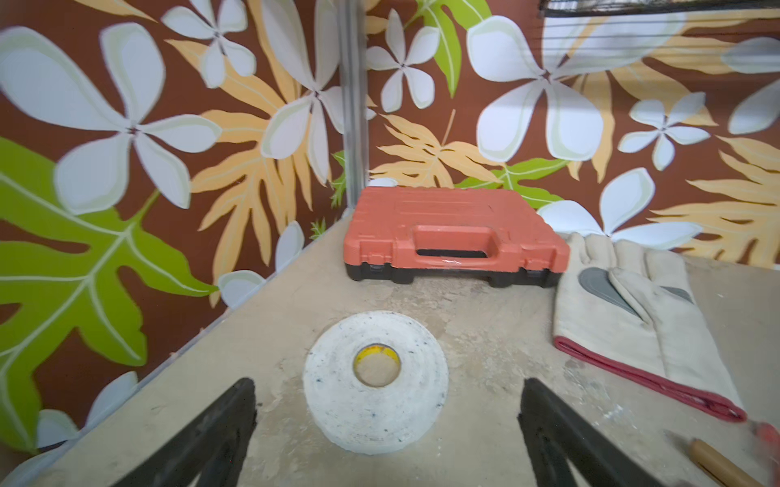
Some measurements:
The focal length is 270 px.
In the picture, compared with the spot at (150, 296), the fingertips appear lower.
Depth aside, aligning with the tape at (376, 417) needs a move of 9mm left and 112mm down.
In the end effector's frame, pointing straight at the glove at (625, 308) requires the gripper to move down.
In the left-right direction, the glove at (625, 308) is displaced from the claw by 257mm right.
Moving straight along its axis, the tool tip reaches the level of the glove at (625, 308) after 171mm.
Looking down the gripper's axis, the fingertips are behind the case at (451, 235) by 243mm.
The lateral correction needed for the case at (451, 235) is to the right.
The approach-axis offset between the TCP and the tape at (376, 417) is 63mm.
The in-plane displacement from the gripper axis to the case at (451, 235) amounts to 79mm right and 60mm down.
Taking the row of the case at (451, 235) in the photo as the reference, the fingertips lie below it.
